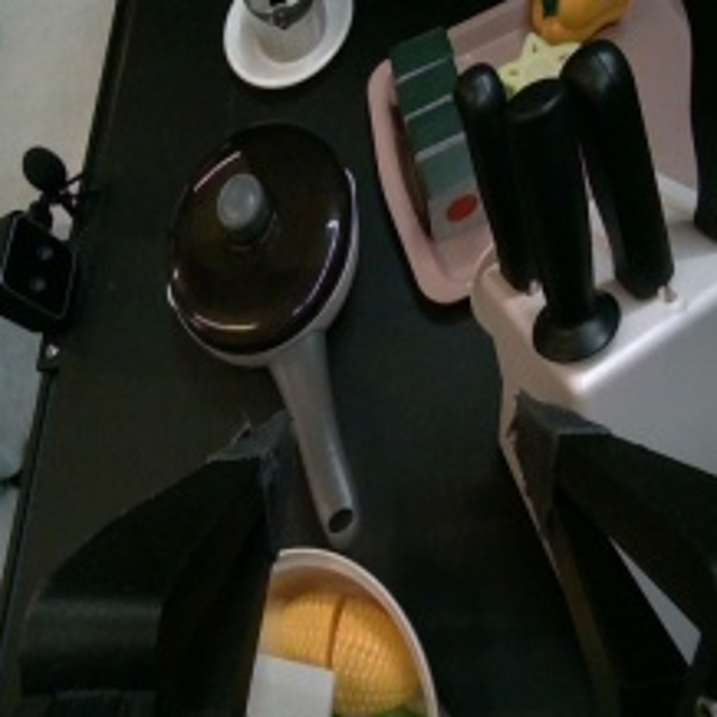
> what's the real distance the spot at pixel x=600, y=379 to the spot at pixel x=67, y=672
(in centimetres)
Roughly 13.4cm in a straight line.
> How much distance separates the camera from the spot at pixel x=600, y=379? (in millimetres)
143mm.
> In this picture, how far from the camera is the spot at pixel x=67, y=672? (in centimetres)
That's 5.8cm.
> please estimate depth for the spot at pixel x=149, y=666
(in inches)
I'd estimate 2.3in.
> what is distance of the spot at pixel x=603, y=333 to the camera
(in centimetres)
I'd say 14.4cm.
